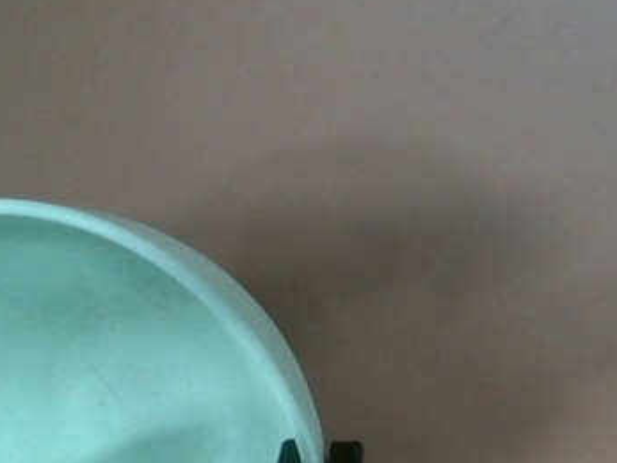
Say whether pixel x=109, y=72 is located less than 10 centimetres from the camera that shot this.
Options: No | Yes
No

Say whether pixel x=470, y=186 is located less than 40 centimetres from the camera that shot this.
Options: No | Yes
Yes

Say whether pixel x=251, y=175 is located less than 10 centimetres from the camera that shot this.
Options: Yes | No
No

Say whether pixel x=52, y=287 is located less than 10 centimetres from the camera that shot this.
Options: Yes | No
No

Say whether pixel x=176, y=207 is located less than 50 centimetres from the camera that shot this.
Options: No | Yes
Yes

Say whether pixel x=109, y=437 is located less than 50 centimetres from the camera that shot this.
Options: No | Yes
Yes

